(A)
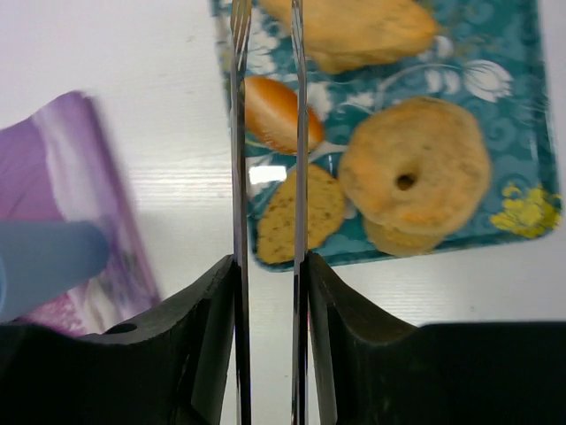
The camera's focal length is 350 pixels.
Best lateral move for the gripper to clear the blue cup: right.
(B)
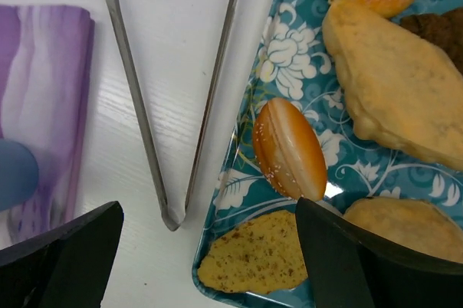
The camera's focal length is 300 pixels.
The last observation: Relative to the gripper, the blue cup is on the left.
